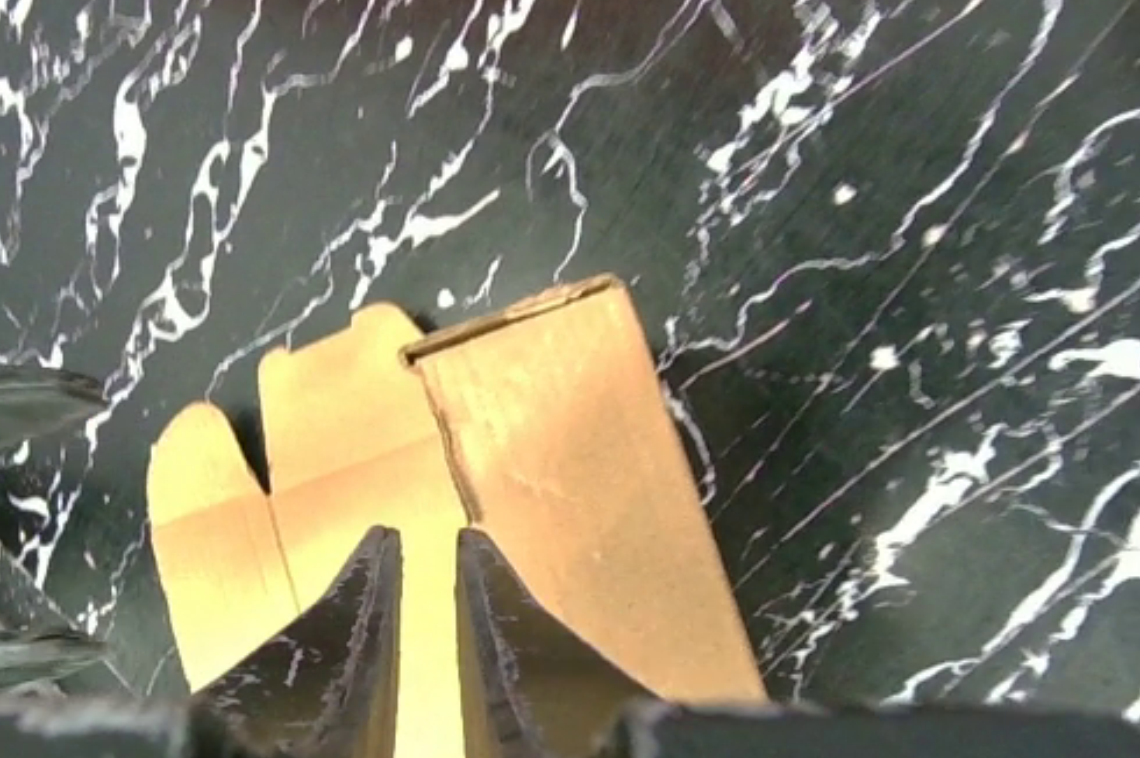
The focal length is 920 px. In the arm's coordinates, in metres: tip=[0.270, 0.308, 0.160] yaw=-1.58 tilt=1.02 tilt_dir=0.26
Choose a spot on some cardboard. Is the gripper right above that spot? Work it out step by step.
Cardboard: at (517, 422)
Where the gripper would land: (530, 547)
Error right in the picture ≈ -0.002 m
Error up in the picture ≈ 0.027 m
Picture right, in the arm's axes = (cos(yaw), sin(yaw)) = (cos(-1.58), sin(-1.58)) = (-0.009, -1.000)
Picture up, in the arm's axes = (-sin(yaw), cos(yaw)) = (1.000, -0.009)
Move = error right × picture right + error up × picture up = -0.002 × (-0.009, -1.000) + 0.027 × (1.000, -0.009) = (0.027, 0.002) m
New position = tip + move = (0.270, 0.308) + (0.027, 0.002) = (0.297, 0.310) m
Length of the move = √(0.027² + 0.002²) = 0.027 m
Lined up (within 0.02 m)? 0.027 ≥ 0.02, so no
